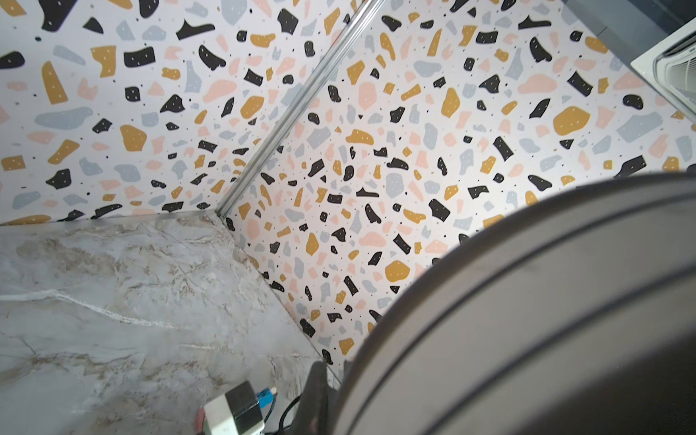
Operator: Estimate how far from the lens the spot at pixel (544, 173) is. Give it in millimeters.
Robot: About 618mm.
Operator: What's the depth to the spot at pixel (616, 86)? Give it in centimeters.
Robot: About 57.4cm.
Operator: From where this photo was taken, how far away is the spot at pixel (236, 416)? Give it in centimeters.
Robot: About 25.0cm.
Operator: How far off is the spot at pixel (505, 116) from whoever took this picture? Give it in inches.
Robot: About 24.9in.
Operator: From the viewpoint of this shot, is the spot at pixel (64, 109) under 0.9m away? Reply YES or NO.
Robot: YES.
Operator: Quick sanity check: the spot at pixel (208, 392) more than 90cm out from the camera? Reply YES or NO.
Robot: NO.
